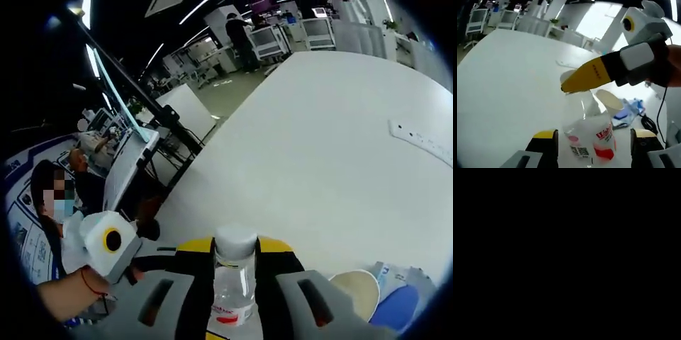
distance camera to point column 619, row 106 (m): 0.2
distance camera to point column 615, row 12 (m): 2.6
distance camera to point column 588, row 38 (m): 3.5
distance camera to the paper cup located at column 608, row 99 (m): 0.2
